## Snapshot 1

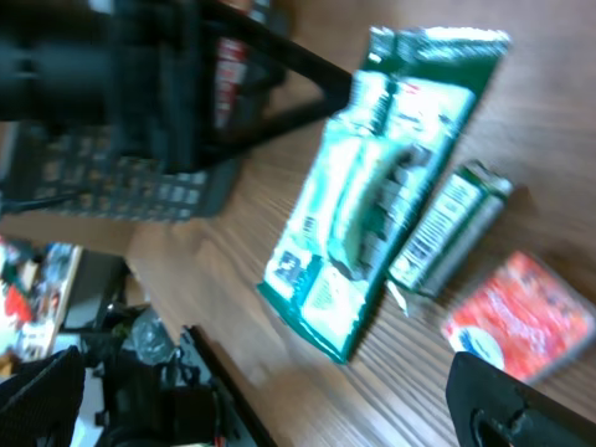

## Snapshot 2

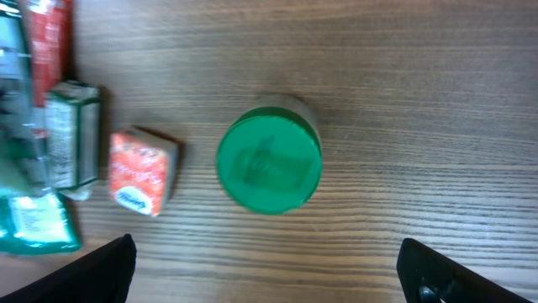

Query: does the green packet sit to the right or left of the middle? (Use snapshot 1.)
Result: right
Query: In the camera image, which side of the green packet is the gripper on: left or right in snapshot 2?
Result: right
